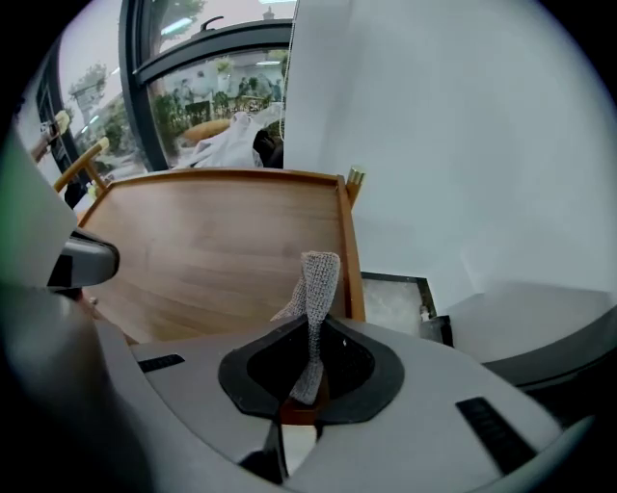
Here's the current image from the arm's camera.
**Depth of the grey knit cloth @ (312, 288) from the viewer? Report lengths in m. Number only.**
0.102

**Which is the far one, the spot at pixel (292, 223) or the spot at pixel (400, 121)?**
spot at pixel (400, 121)

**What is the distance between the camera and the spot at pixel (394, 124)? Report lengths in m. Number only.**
0.265

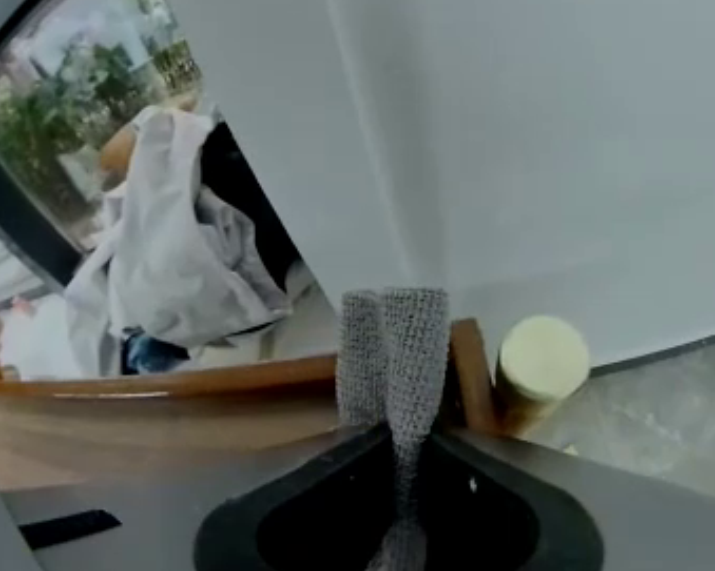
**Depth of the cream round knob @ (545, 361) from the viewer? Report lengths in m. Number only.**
0.072

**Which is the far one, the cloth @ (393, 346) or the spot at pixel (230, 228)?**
spot at pixel (230, 228)

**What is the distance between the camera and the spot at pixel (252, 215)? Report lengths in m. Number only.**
0.410

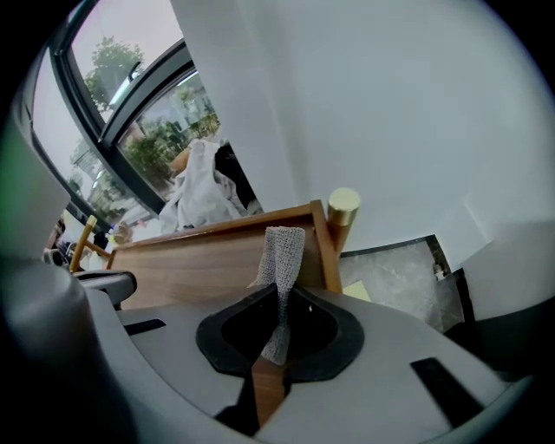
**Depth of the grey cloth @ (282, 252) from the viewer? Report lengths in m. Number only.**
0.101

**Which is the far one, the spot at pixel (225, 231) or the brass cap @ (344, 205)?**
spot at pixel (225, 231)

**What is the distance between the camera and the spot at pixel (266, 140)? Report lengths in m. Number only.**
0.224

